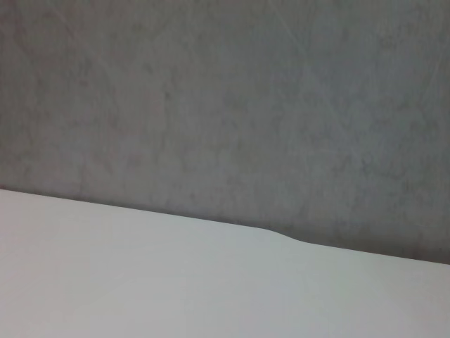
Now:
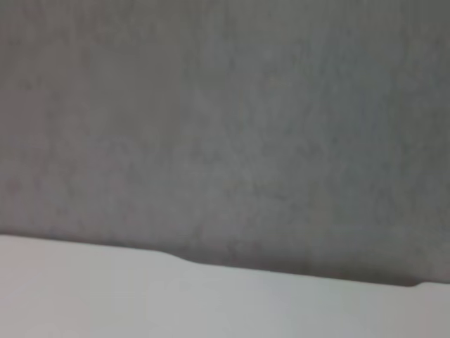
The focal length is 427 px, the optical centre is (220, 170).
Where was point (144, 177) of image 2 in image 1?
[252, 155]
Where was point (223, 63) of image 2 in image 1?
[337, 39]
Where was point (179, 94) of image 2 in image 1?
[290, 72]
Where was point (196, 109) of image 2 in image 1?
[306, 87]
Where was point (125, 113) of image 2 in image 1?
[237, 93]
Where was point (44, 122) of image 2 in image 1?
[163, 103]
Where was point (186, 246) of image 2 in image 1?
[291, 225]
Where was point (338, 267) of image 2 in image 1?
out of view
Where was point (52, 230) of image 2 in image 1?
[167, 204]
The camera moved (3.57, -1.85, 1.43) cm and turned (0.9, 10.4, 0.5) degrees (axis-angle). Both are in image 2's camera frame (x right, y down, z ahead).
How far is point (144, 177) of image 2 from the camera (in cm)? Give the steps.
Match in image 1: (252, 155)
Lens distortion: small
Corrected for the turn = (252, 155) rotated by (-0.9, -10.4, -0.5) degrees = (174, 162)
Shift in x = 174 - 144 = 30 px
Pixels from centre = 174 - 220 = -46 px
Depth = (focal length * move right - pixels from centre * move ahead) / shift = (427 * 3.57 - (-46) * 1.43) / 30 = (1524.39 - (-65.78)) / 30 = 1590.17 / 30 = 53.0 cm
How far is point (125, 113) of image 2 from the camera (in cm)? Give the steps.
Match in image 1: (237, 93)
Lens distortion: small
Corrected for the turn = (237, 93) rotated by (-0.9, -10.4, -0.5) degrees = (158, 99)
Shift in x = 158 - 125 = 33 px
Pixels from centre = 158 - 220 = -62 px
Depth = (focal length * move right - pixels from centre * move ahead) / shift = (427 * 3.57 - (-62) * 1.43) / 33 = (1524.39 - (-88.66)) / 33 = 1613.05 / 33 = 48.9 cm
